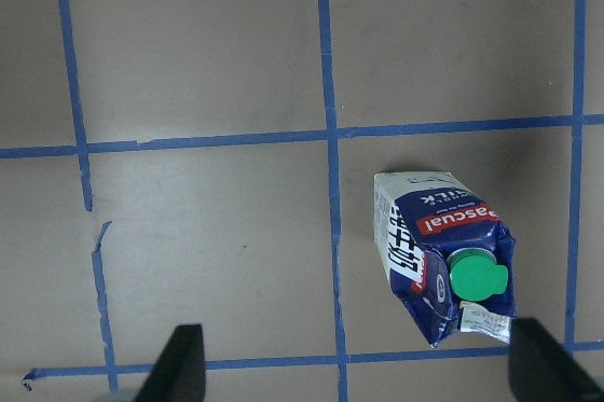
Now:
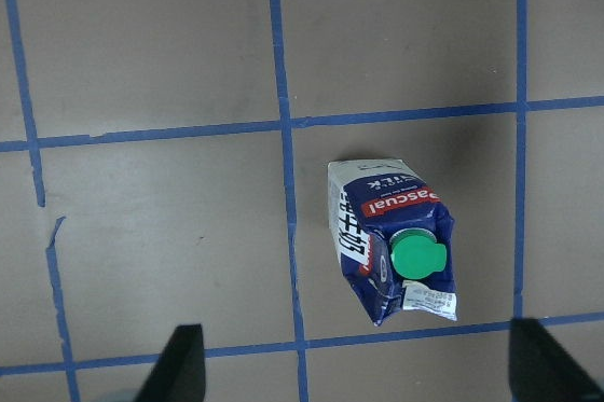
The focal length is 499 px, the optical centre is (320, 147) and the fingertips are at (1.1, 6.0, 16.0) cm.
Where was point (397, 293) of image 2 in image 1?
[455, 314]
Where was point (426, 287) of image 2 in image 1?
[485, 309]
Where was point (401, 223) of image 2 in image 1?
[460, 242]
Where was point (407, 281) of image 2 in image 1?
[464, 302]
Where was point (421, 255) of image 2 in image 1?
[480, 276]
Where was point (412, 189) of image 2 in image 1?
[470, 205]
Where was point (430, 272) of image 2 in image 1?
[490, 294]
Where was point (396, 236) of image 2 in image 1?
[454, 255]
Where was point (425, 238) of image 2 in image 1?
[485, 259]
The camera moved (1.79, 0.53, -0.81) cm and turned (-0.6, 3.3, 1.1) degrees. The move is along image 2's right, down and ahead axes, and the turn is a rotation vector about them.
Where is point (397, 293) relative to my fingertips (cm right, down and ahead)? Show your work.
Same point in image 1: (455, 314)
Lens distortion: small
Corrected for the turn = (455, 314) rotated by (0.6, -3.3, -1.1) degrees = (427, 304)
Parallax in x = 427 - 397 = 30 px
Pixels from centre = 427 - 320 = 107 px
Depth = (focal length × move right - pixels from centre × move ahead) / parallax = (499 × 1.79 - 107 × (-0.81)) / 30 = (893.21 - (-86.67)) / 30 = 979.88 / 30 = 32.7 cm
Right of the camera = (x - centre x) × depth / focal length = (397 - 320) × 32.7 / 499 = 5.0 cm
Down from the camera = (y - centre y) × depth / focal length = (293 - 147) × 32.7 / 499 = 9.6 cm
Offset = (right, down, depth) - fingertips = (5.0, 9.6, 32.7) - (1.1, 6.0, 16.0) = (3.9, 3.6, 16.7) cm
Between the fingers? no
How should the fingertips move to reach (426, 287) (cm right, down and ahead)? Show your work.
Same point in image 1: (485, 309)
Lens distortion: small
Corrected for the turn = (485, 309) rotated by (0.6, -3.3, -1.1) degrees = (456, 298)
Parallax in x = 456 - 426 = 30 px
Pixels from centre = 456 - 320 = 136 px
Depth = (focal length × move right - pixels from centre × move ahead) / parallax = (499 × 1.79 - 136 × (-0.81)) / 30 = (893.21 - (-110.16)) / 30 = 1003.37 / 30 = 33.4 cm
Right of the camera = (x - centre x) × depth / focal length = (426 - 320) × 33.4 / 499 = 7.1 cm
Down from the camera = (y - centre y) × depth / focal length = (287 - 147) × 33.4 / 499 = 9.4 cm
Offset = (right, down, depth) - fingertips = (7.1, 9.4, 33.4) - (1.1, 6.0, 16.0) = (6.0, 3.4, 17.4) cm
Between the fingers? no
